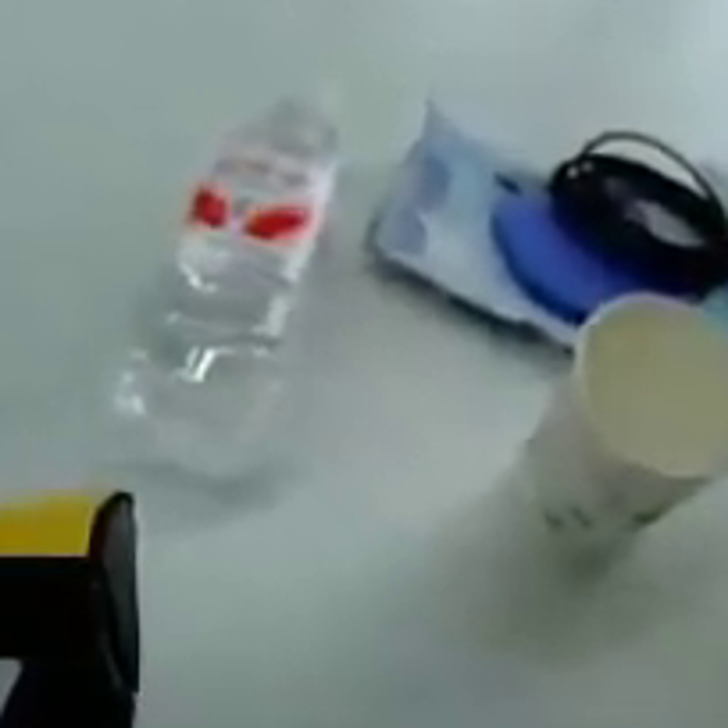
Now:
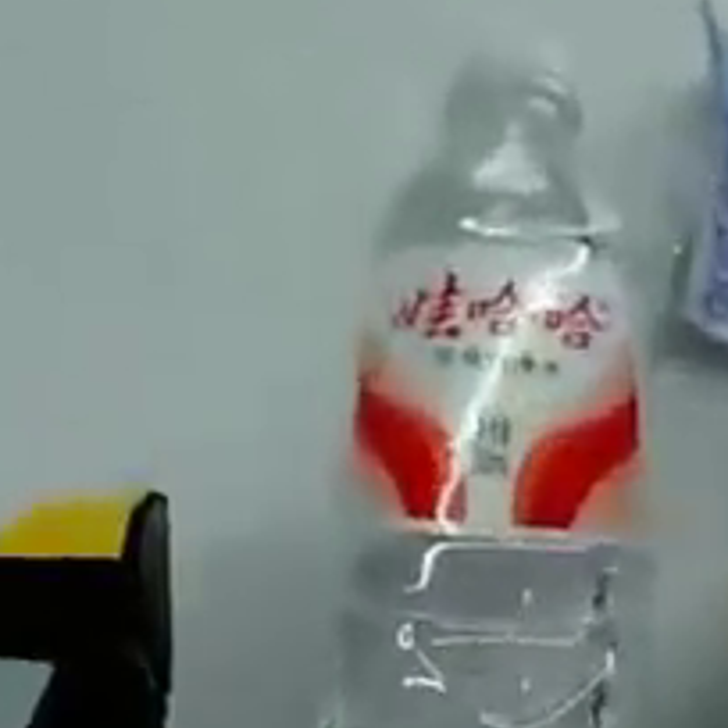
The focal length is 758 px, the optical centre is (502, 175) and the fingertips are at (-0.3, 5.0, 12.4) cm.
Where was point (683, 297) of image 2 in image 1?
[374, 235]
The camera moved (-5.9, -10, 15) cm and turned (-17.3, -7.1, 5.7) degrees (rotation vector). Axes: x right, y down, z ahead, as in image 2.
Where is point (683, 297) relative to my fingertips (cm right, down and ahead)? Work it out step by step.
Same point in image 1: (374, 235)
Lens distortion: small
Corrected for the turn = (374, 235) rotated by (17.3, 7.1, -5.7) degrees = (463, 12)
Shift in y = 12 - 297 = -285 px
Pixels from centre = 12 - 175 = -163 px
Depth = (focal length * move down - pixels from centre * move ahead) / shift = (758 * (-10) - (-163) * 15) / (-285) = (-7580 - (-2445)) / (-285) = -5135 / (-285) = 18.0 cm
Right of the camera = (x - centre x) * depth / focal length = (683 - 502) * 18.0 / 758 = 4.3 cm
Down from the camera = (y - centre y) * depth / focal length = (297 - 175) * 18.0 / 758 = 2.9 cm
Offset = (right, down, depth) - fingertips = (4.3, 2.9, 18.0) - (-0.3, 5.0, 12.4) = (4.6, -2.1, 5.6) cm
Would closing now pinch that exact spot? no
